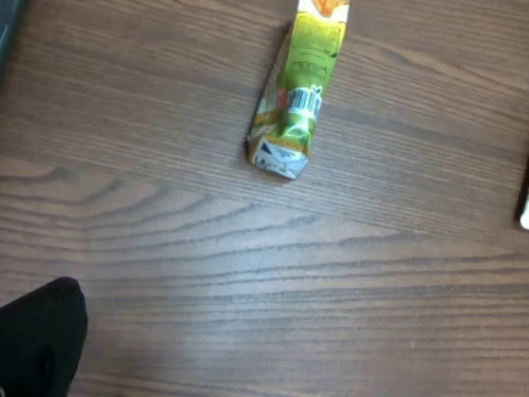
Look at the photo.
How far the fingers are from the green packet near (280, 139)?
approx. 21.9 cm
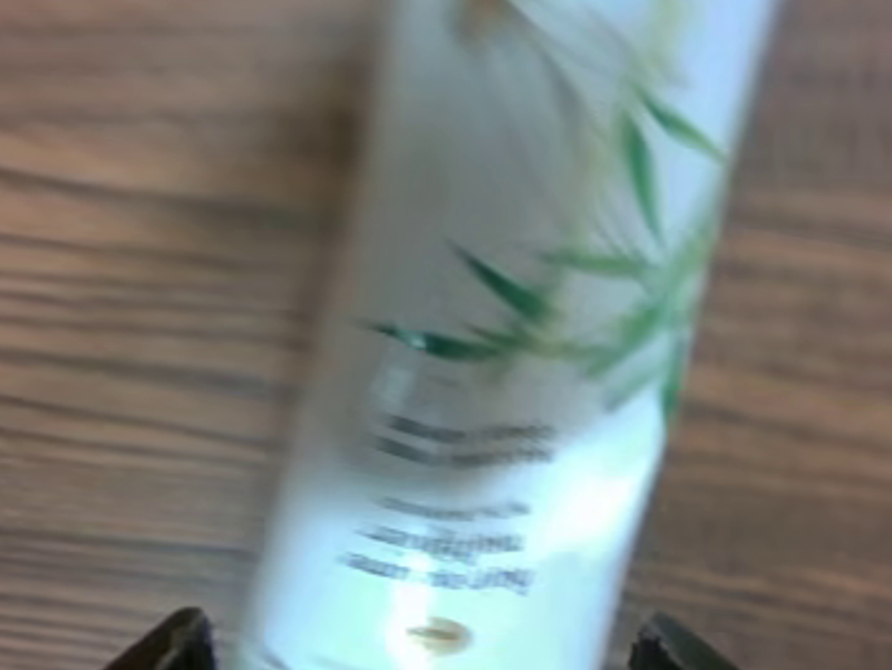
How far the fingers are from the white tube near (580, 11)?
approx. 7.4 cm
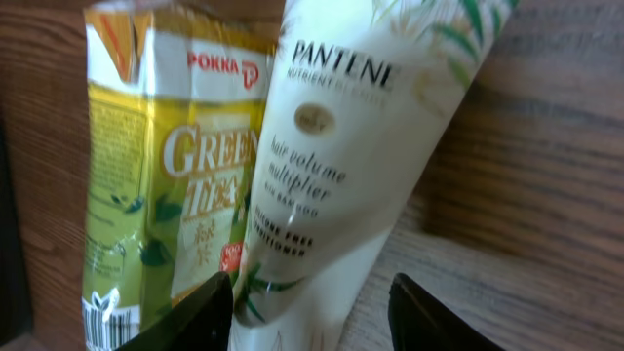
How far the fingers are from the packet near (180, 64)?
approx. 7.5 cm
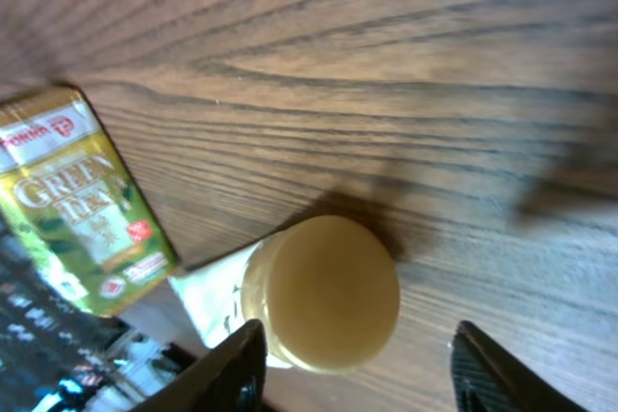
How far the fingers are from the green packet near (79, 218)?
approx. 19.5 cm
